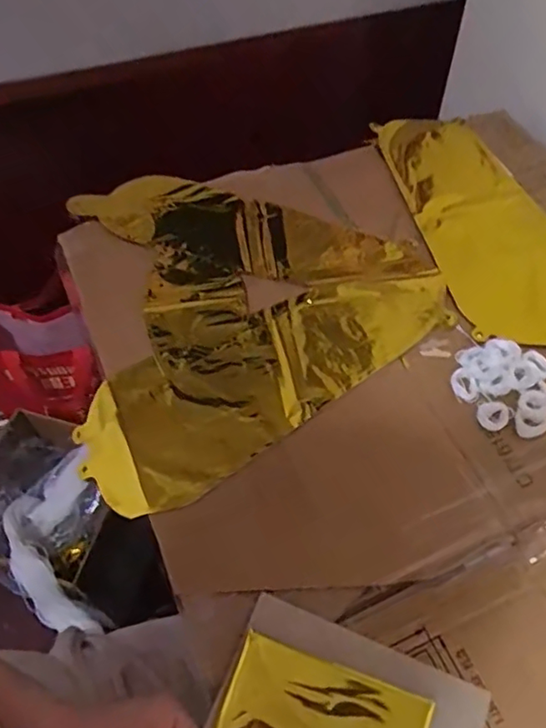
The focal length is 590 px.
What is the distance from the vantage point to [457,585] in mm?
426

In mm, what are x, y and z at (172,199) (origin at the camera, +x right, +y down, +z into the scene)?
(-114, -186, 677)

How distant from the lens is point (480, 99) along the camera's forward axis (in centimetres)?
101.8

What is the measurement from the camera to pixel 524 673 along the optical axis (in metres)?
0.390

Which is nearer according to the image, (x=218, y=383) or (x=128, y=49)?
(x=218, y=383)

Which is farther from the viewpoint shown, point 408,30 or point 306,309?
point 408,30

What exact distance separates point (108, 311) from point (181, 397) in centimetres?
63.3

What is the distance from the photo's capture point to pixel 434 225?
2.144 feet

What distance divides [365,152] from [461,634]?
55.2cm

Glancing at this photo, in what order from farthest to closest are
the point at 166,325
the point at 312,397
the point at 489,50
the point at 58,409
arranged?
the point at 58,409, the point at 489,50, the point at 166,325, the point at 312,397

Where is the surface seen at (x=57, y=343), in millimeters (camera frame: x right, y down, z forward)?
(-430, -40, 1180)

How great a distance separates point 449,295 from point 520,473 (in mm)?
189

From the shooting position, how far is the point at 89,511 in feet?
3.180

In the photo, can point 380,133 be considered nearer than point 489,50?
Yes

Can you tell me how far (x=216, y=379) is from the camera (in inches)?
20.94

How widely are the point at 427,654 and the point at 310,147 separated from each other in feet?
2.978

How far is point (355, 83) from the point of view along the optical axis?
1.019m

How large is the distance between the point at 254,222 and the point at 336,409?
0.851 feet

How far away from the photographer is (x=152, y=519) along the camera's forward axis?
46.2cm

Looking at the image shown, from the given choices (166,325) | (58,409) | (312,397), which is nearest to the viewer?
(312,397)

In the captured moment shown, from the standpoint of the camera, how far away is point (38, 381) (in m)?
1.136

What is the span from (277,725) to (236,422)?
0.227 m

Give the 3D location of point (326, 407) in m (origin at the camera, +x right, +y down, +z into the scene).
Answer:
(0.047, 0.038, 0.511)
